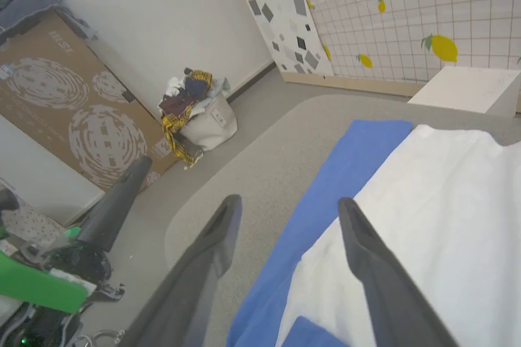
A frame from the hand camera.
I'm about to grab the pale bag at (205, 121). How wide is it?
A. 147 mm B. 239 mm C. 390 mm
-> B
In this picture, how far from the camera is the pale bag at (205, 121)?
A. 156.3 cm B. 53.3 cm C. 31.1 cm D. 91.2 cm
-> A
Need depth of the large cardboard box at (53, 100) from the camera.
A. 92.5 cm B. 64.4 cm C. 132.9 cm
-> C
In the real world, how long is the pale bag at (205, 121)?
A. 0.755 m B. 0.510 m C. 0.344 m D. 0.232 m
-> C
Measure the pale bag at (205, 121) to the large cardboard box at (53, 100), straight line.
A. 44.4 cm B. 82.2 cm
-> B
